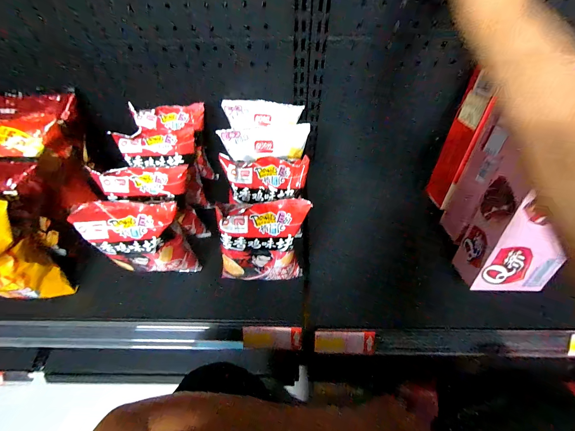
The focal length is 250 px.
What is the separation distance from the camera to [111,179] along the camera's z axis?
1.204 ft

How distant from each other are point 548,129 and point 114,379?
1.000 metres

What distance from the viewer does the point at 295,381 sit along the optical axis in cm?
65.2

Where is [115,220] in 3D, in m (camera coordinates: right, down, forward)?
(-0.225, 0.006, 0.330)

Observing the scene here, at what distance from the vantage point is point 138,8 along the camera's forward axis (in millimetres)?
331

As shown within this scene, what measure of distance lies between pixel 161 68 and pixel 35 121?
0.212 metres

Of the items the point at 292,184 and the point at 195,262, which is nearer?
the point at 292,184

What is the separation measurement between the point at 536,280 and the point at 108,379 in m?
0.993

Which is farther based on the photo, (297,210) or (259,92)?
(259,92)

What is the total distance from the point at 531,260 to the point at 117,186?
0.611 metres

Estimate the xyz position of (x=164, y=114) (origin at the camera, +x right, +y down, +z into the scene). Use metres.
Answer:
(-0.217, -0.179, 0.446)

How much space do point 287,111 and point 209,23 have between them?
6.43 inches

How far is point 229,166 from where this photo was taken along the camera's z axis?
1.176 feet

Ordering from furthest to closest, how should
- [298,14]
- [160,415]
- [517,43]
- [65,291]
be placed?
[65,291], [298,14], [160,415], [517,43]

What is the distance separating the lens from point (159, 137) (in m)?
0.411

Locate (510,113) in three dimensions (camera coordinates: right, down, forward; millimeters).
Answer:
(181, -83, 205)

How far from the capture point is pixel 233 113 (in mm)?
437

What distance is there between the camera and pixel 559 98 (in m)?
0.183

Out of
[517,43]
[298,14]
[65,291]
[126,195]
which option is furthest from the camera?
[65,291]

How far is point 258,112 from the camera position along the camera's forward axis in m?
0.436

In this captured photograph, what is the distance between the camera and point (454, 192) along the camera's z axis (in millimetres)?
435

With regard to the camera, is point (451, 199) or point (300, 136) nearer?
point (300, 136)

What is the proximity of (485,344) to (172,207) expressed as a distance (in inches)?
20.22
